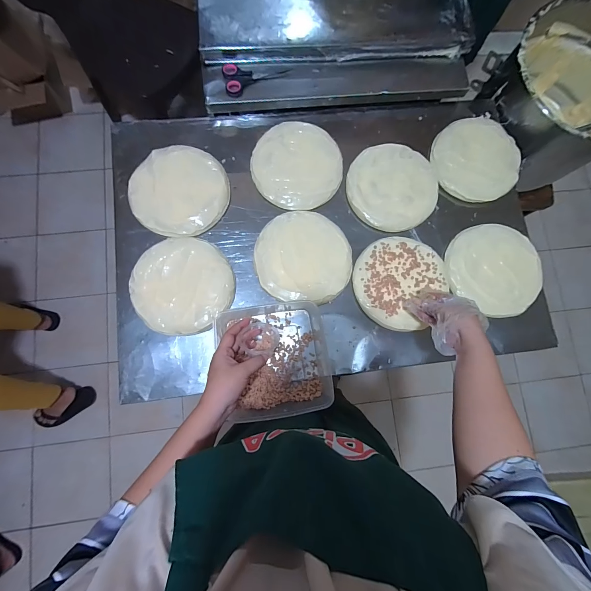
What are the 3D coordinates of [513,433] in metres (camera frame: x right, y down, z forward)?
(0.254, 0.161, 0.333)

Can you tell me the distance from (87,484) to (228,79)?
1.519 m

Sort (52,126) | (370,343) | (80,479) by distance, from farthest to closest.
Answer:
1. (52,126)
2. (80,479)
3. (370,343)

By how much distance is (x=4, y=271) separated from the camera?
125.0cm

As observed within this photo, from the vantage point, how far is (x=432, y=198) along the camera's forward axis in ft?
2.073

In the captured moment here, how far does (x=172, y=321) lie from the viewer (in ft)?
1.842

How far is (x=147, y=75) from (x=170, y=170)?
68.6cm

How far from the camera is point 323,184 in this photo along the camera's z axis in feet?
2.056

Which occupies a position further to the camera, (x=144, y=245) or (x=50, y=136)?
(x=50, y=136)

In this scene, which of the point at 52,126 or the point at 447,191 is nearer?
the point at 447,191

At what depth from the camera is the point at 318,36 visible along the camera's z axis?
0.594 meters

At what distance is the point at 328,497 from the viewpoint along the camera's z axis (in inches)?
8.93

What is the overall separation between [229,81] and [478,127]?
21.85 inches

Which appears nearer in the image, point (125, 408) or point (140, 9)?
point (140, 9)

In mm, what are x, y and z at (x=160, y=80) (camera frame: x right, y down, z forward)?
(-470, -748, 992)

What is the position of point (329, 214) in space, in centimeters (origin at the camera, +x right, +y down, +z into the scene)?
(7.4, -17.9, 63.2)

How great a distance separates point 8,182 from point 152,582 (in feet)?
5.936

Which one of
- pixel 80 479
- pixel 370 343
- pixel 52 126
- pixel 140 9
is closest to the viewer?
pixel 370 343

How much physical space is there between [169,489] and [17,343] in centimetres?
139.4

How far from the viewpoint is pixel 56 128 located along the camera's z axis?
4.355 ft

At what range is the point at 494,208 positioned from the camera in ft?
2.096

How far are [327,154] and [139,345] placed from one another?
22.18 inches

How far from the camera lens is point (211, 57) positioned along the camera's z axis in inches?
23.58
